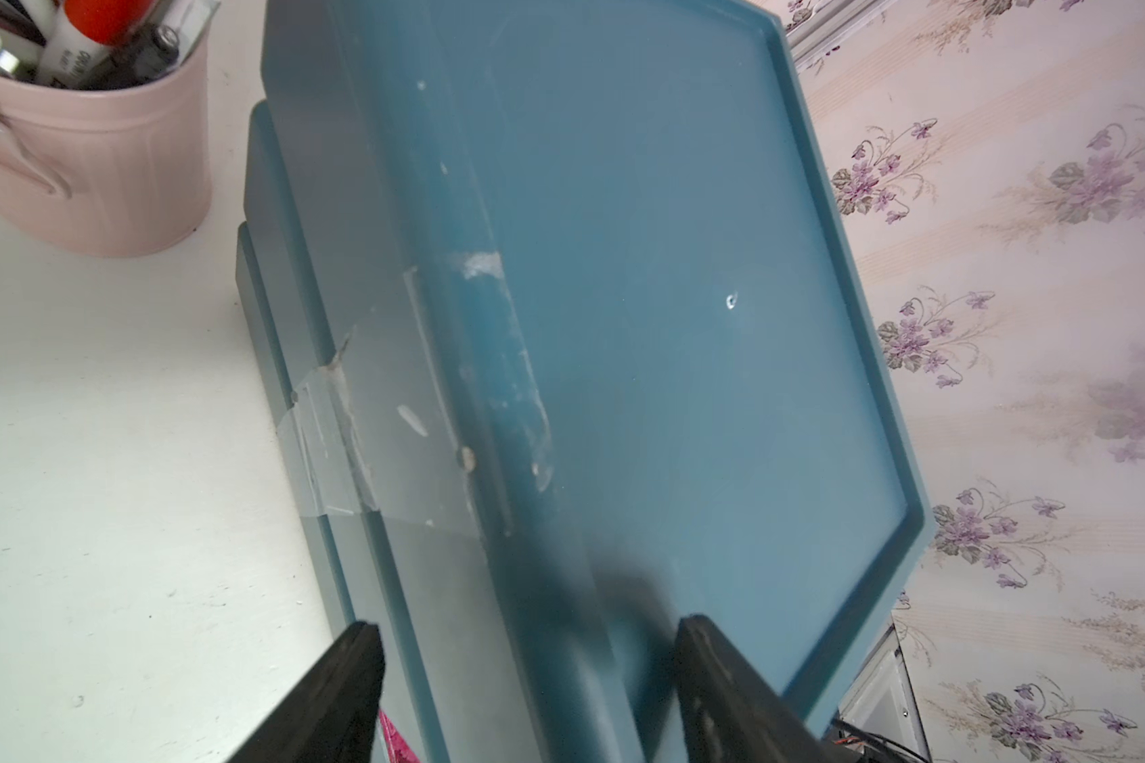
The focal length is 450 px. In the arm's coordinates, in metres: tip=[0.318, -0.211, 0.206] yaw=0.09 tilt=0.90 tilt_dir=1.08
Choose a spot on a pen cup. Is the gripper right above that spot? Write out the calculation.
Pen cup: at (89, 166)
Where the gripper would land: (530, 638)
Error right in the picture: about -0.112 m
Error up in the picture: about 0.140 m
Picture right, in the arm's axes = (cos(yaw), sin(yaw)) = (cos(0.09), sin(0.09)) = (0.996, 0.090)
Picture up, in the arm's axes = (-sin(yaw), cos(yaw)) = (-0.090, 0.996)
Move = error right * picture right + error up * picture up = -0.112 * (0.996, 0.090) + 0.140 * (-0.090, 0.996) = (-0.124, 0.129) m
New position = tip + move = (0.318, -0.211) + (-0.124, 0.129) = (0.194, -0.082) m
Length of the move = sqrt((-0.124)^2 + 0.129^2) = 0.179 m
Lined up (within 0.02 m)? 0.179 >= 0.02, so no
